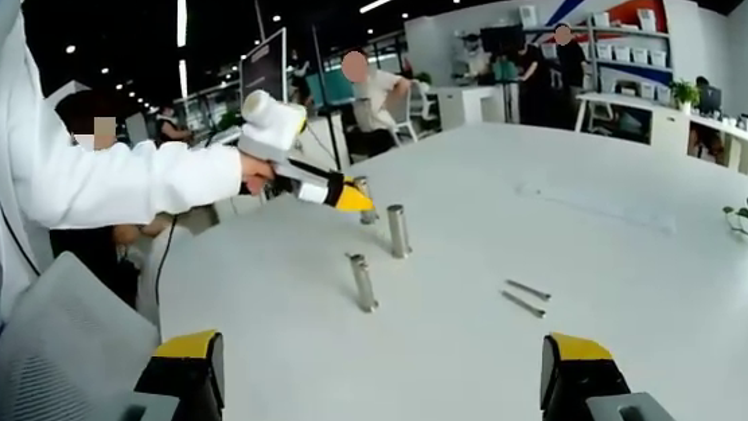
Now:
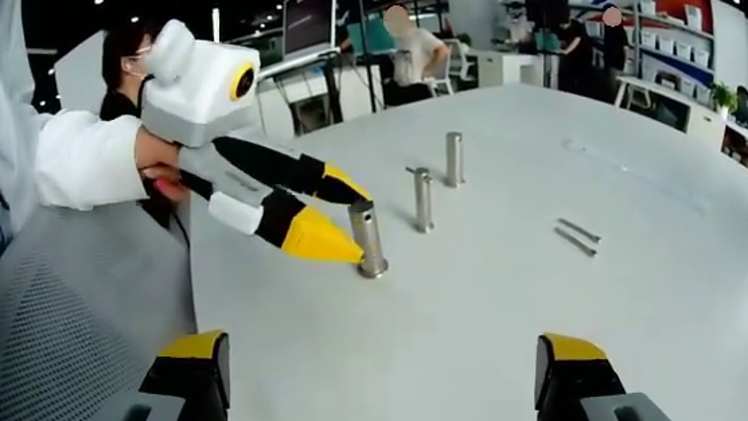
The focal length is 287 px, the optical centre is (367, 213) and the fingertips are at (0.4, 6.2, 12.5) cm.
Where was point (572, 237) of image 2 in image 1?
[520, 300]
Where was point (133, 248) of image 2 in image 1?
[108, 326]
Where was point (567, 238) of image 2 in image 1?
[515, 302]
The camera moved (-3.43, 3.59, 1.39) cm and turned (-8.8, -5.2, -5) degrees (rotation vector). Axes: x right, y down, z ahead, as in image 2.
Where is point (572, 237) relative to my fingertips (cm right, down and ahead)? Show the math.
In image 1: (520, 300)
Lens distortion: too large to triangulate
Depth ≈ 22.5 cm
Right of the camera ≈ 19.7 cm
Down from the camera ≈ 2.4 cm
From the fingertips = (right, down, depth) − fingertips = (19.7, 2.4, 22.5) − (0.4, 6.2, 12.5) = (19.3, -3.8, 10.0) cm
Between the fingers? no
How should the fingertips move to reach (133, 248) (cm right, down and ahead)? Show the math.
In image 1: (108, 326)
Lens distortion: too large to triangulate
Depth ≈ 22.5 cm
Right of the camera ≈ -24.6 cm
Down from the camera ≈ 3.7 cm
From the fingertips = (right, down, depth) − fingertips = (-24.6, 3.7, 22.5) − (0.4, 6.2, 12.5) = (-25.0, -2.5, 10.0) cm
Between the fingers? no
